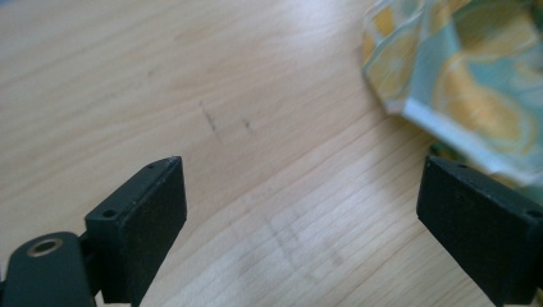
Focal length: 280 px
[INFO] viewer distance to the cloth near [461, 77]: 145mm
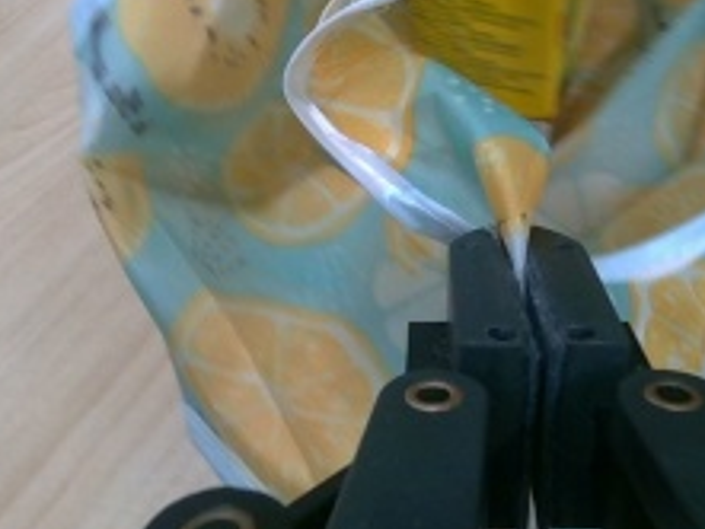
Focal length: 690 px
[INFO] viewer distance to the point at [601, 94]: 203mm
